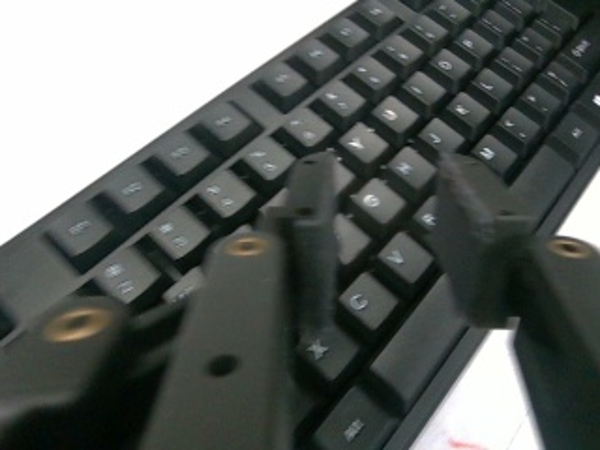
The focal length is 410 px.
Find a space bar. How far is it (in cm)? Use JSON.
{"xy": [405, 364], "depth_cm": 11.8}
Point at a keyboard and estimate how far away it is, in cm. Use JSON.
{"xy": [505, 81], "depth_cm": 16.9}
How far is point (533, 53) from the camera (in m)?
0.179
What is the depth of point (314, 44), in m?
0.164
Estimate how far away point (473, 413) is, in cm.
13.1
